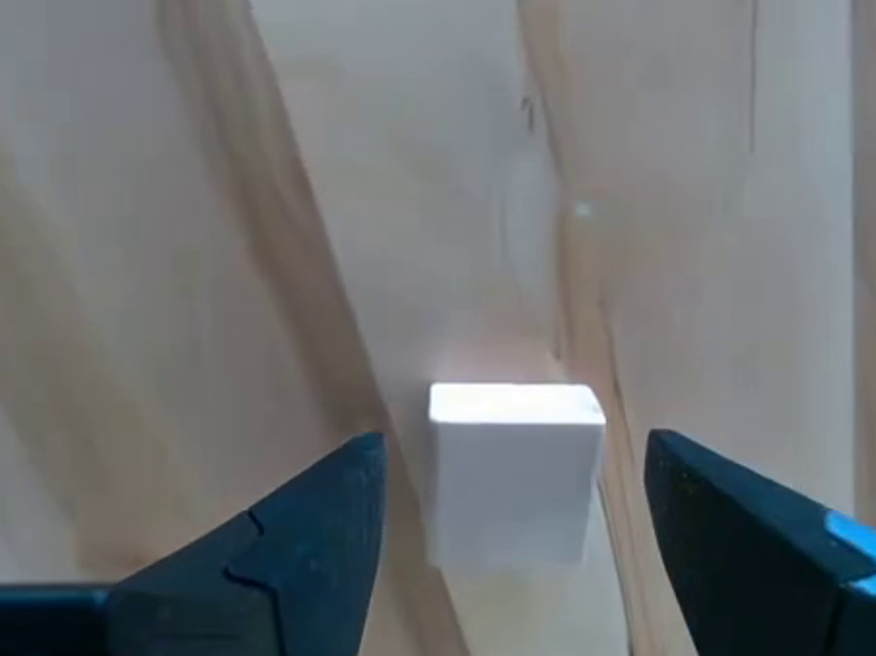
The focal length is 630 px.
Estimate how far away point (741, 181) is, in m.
0.106
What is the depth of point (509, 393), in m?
0.115
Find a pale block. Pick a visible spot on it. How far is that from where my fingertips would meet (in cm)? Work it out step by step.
Where the fingertips would meet: at (524, 457), depth: about 10.9 cm
Pale block: at (507, 474), depth: about 11.0 cm
Forward = object depth - fingertip depth = 11.0 - 10.9 = 0.1 cm
Right of the fingertips: about -0.3 cm
Down from the fingertips: about 0.3 cm
Total distance = sqrt(forward^2 + right^2 + down^2) = sqrt(0.1^2 + (-0.3)^2 + 0.3^2) = 0.4 cm
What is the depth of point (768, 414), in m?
0.124
